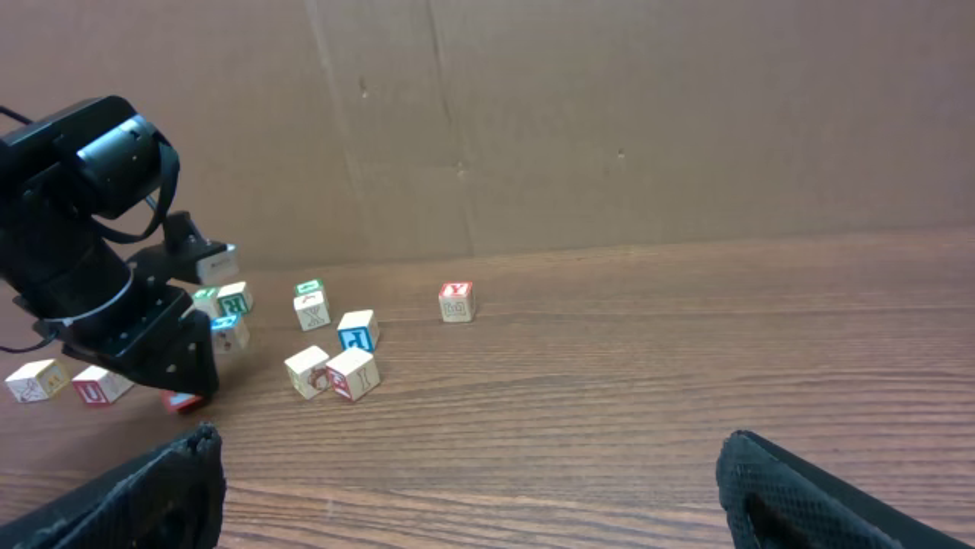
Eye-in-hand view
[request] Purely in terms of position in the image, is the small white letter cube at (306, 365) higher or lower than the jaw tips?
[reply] higher
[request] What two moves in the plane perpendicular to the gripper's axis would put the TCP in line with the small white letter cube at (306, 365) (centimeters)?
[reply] 15.4 centimeters left and 17.8 centimeters down
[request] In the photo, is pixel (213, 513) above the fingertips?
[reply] no
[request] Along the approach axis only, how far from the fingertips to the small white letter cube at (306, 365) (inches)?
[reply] 11.0 inches
